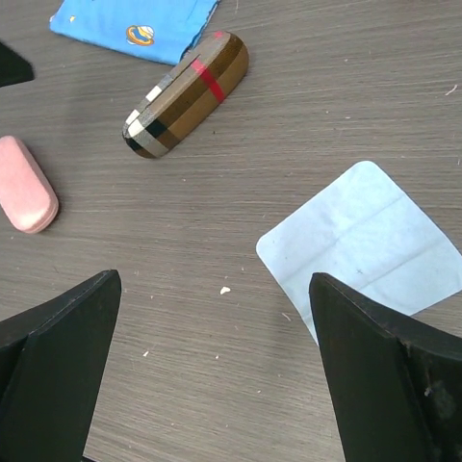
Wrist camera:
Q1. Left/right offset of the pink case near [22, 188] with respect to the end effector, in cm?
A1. left 24.2

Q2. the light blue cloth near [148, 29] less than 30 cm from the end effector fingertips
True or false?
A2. False.

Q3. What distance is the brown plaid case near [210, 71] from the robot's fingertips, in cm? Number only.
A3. 28.8

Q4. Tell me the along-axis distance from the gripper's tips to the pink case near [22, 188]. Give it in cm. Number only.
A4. 26.3

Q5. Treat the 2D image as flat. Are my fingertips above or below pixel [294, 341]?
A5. Above.

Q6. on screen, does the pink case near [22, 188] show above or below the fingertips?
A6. Above.

